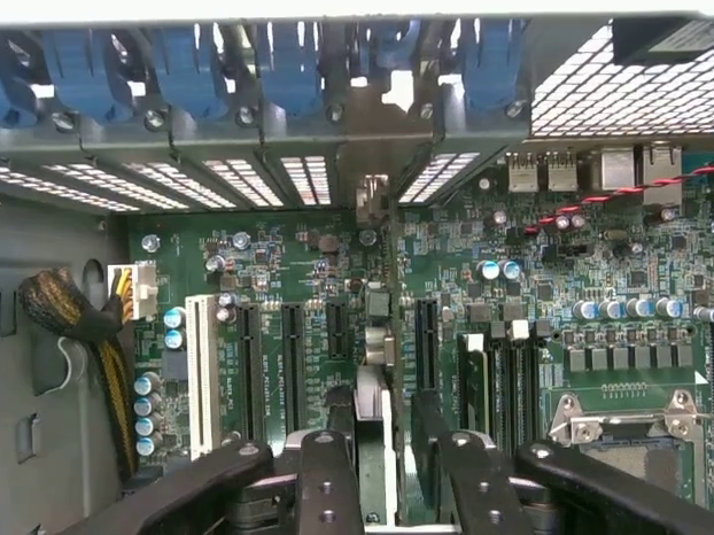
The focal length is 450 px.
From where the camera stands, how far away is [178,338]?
0.201m

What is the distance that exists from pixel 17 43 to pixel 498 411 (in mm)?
213

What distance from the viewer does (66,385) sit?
0.169m

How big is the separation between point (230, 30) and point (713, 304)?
24.3cm

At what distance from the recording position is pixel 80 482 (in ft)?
0.577

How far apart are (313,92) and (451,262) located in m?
0.135

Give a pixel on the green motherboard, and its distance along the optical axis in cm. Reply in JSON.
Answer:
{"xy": [292, 266], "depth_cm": 21.0}

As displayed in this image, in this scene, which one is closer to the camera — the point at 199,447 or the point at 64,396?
the point at 64,396

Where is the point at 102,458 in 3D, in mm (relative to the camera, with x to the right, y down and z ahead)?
(-109, 82, 191)

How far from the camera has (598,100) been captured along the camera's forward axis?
13.9 cm

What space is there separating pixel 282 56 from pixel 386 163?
4.8cm

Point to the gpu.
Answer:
(373,409)

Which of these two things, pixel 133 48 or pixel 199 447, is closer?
pixel 133 48

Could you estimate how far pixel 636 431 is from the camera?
211mm

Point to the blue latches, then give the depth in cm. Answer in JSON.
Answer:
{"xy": [293, 70], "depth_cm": 8.9}

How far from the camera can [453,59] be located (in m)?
0.097

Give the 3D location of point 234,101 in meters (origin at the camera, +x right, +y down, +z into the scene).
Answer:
(-0.027, -0.037, 0.100)

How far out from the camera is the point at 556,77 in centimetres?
12.1

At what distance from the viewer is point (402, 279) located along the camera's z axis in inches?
8.30

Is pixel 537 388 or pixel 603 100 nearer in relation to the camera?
pixel 603 100
